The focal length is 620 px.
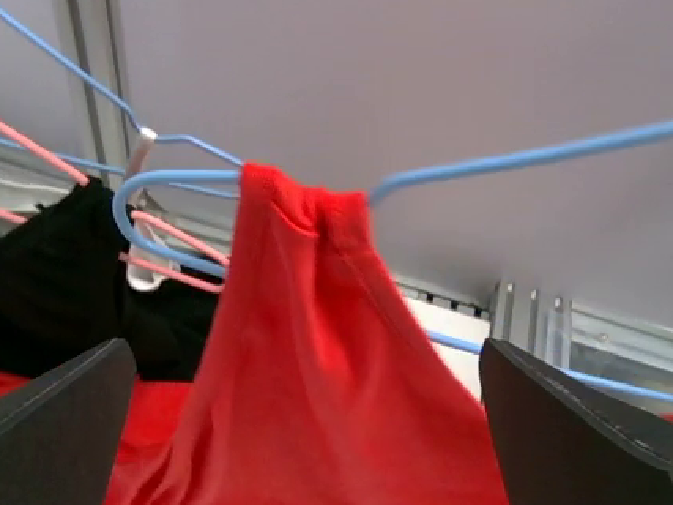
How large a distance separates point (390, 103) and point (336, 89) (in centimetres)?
5.3

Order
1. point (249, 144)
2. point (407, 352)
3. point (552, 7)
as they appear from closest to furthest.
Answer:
point (407, 352) → point (552, 7) → point (249, 144)

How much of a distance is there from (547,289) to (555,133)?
227 millimetres

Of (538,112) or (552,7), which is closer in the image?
(552,7)

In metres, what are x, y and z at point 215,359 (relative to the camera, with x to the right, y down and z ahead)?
(-0.047, 0.041, 0.236)

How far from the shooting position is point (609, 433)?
0.088m

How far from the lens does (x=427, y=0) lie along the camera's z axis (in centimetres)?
51.8

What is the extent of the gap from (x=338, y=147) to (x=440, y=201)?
0.126 m

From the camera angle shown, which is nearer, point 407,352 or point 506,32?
point 407,352

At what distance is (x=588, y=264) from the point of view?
2.282 feet

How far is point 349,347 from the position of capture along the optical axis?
217 mm

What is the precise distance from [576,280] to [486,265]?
0.334 feet

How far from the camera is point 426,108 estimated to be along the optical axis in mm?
595

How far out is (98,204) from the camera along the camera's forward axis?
0.308 meters

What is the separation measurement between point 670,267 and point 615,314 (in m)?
0.096

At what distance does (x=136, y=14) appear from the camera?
1.942ft

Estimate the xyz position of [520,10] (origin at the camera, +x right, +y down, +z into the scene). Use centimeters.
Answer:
(14.6, -19.2, 50.6)

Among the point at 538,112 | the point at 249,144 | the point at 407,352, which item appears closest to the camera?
the point at 407,352

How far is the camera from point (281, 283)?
20.0 centimetres

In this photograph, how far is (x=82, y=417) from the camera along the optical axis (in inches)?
4.51

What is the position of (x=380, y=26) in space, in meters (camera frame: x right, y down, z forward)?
(0.038, -0.195, 0.545)

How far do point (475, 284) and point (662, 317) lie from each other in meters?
0.217

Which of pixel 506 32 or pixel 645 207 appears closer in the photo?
pixel 506 32
